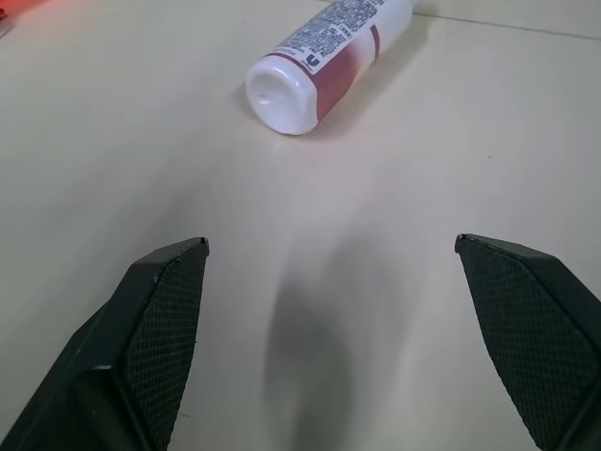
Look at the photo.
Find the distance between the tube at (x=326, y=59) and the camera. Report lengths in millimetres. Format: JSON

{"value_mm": 175}

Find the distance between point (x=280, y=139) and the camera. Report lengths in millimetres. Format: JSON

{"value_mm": 194}

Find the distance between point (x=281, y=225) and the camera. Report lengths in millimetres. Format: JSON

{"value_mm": 160}

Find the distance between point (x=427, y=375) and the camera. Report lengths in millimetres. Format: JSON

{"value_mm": 122}

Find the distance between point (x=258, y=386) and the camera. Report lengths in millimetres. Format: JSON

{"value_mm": 122}

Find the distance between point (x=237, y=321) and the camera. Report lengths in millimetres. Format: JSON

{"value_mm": 135}

